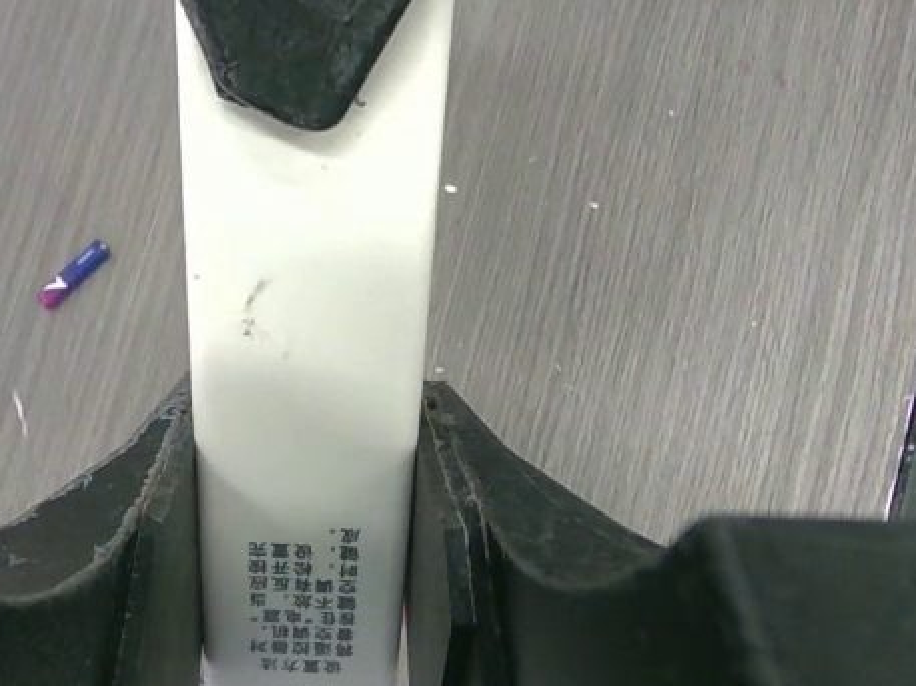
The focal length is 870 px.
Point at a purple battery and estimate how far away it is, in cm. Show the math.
Position in the image: (73, 275)
Edge pixels: (43, 305), (104, 244)
Size in pixels = √((104 - 43)² + (305 - 244)²) = 86 px
Actual size ≈ 4.4 cm
Distance = focal length · actual size / size in pixels = 870 · 4.4 / 86 = 44.5 cm
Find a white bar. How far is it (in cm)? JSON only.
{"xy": [309, 307], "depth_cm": 10.3}
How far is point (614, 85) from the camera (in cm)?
37.1
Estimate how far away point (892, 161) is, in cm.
32.9
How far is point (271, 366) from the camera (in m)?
0.105
